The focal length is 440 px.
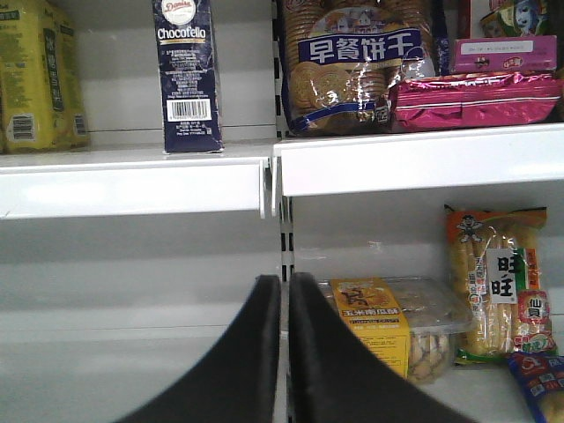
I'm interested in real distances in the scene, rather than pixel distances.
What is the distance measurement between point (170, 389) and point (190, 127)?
276 millimetres

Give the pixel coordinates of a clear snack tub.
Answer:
(396, 330)

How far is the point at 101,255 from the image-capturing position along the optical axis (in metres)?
0.654

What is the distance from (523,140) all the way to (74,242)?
0.609m

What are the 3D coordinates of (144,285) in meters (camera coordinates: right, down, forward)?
(-0.208, 0.133, 0.660)

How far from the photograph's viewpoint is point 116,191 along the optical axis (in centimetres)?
27.0

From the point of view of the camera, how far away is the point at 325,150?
0.838 ft

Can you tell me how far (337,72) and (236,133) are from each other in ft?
0.593

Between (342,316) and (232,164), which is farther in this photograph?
(342,316)

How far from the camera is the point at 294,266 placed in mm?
647

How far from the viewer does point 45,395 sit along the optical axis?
1.801 feet

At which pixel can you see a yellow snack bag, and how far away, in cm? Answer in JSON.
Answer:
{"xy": [499, 283], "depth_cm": 56.3}

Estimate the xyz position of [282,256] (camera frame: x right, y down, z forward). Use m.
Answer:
(0.001, 0.089, 0.645)

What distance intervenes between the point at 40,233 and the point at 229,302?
0.983ft

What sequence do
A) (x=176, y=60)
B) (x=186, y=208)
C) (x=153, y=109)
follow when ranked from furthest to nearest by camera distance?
(x=153, y=109), (x=176, y=60), (x=186, y=208)

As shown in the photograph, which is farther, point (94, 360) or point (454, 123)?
point (94, 360)

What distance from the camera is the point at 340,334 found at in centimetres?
8.5

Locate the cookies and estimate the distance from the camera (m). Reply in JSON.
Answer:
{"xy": [187, 76], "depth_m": 0.317}

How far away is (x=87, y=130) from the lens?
60.3cm

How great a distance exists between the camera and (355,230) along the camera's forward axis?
2.077ft
